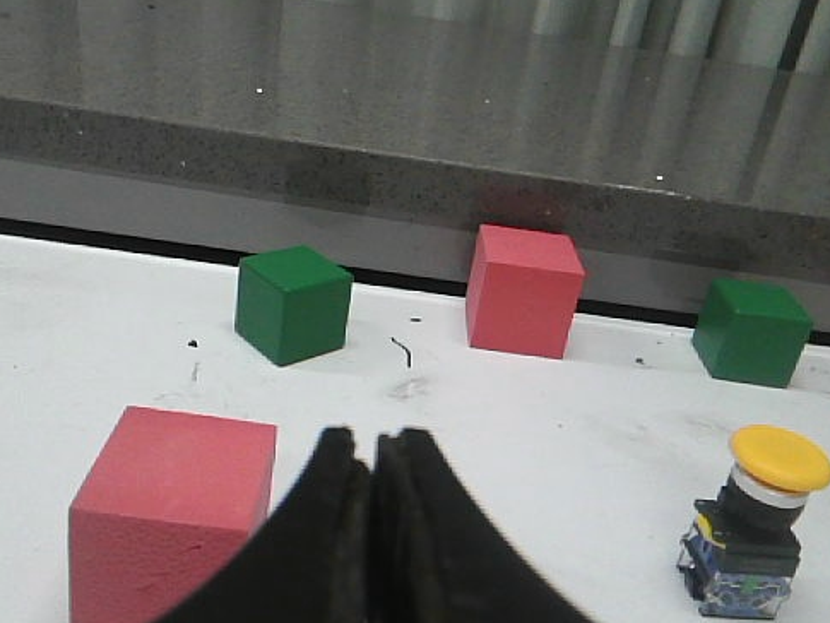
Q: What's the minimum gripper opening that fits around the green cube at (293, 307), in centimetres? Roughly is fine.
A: That'd be about 6 centimetres.
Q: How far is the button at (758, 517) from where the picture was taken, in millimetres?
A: It's 337 millimetres away.
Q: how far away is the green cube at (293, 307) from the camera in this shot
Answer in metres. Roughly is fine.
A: Its depth is about 0.46 metres.
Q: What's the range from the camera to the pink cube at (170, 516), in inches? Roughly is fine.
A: 11 inches.
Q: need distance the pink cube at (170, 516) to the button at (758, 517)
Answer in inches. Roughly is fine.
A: I'd say 9 inches.
